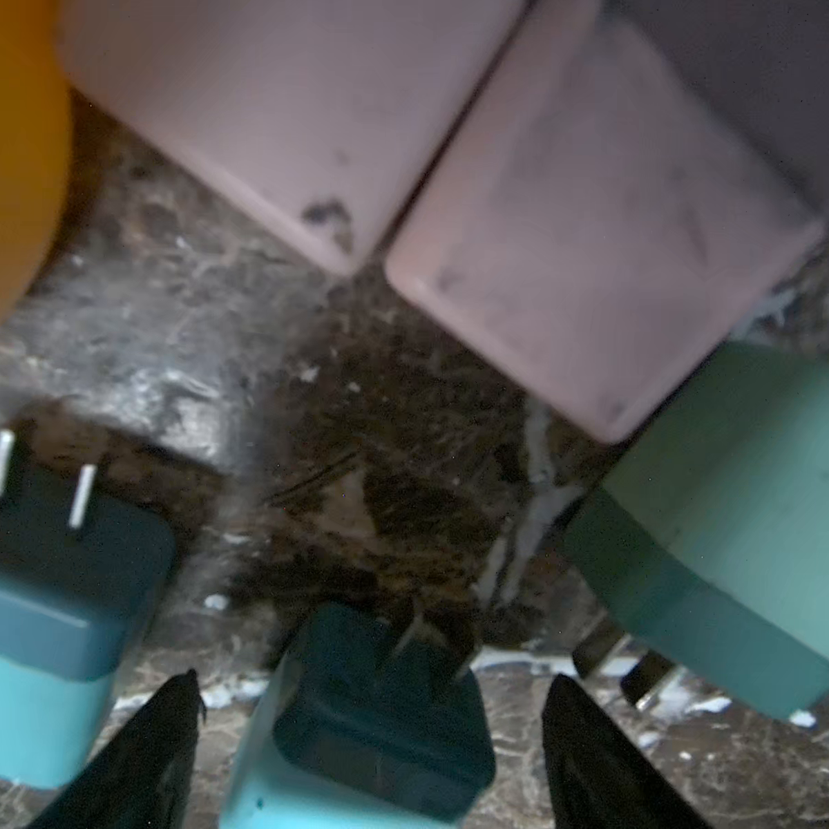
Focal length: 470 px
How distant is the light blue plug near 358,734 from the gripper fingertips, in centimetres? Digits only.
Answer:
1.4
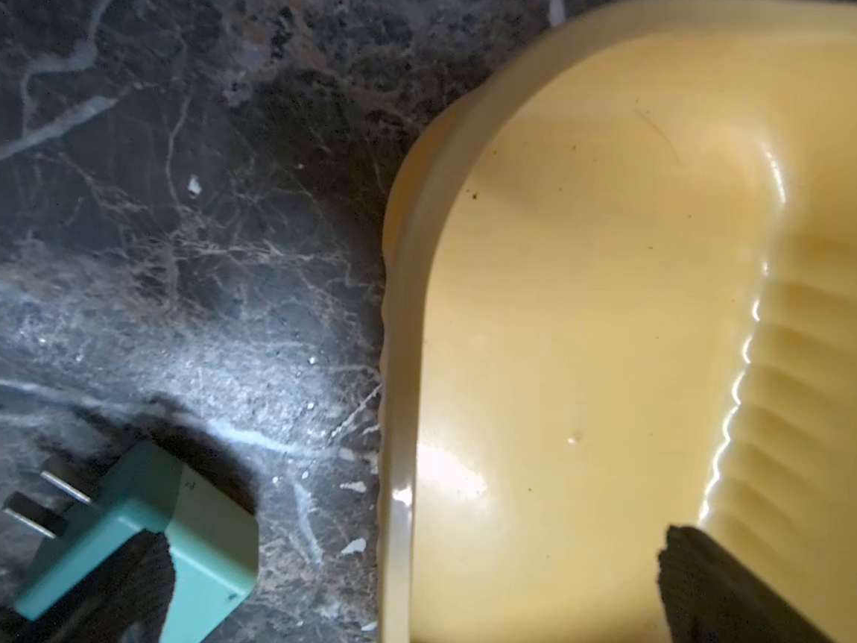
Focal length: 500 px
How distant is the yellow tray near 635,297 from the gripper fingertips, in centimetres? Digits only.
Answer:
11.2
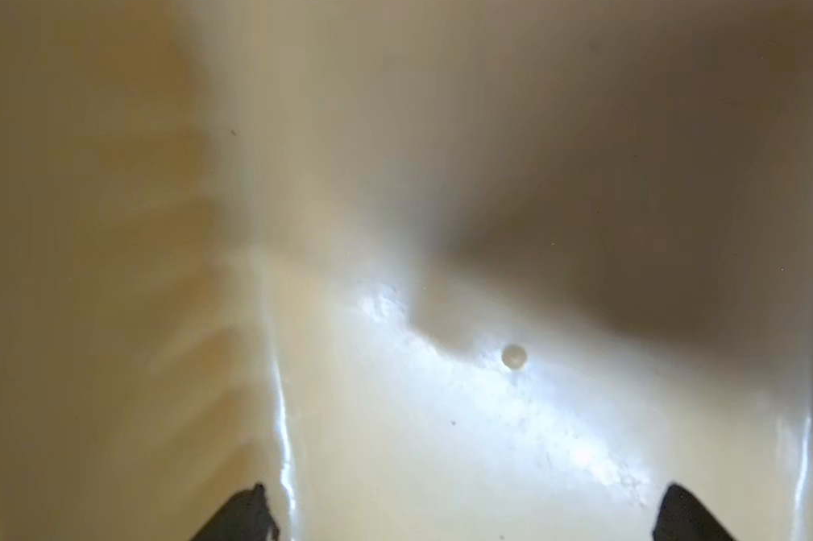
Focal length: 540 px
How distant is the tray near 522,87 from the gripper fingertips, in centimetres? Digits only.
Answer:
7.9
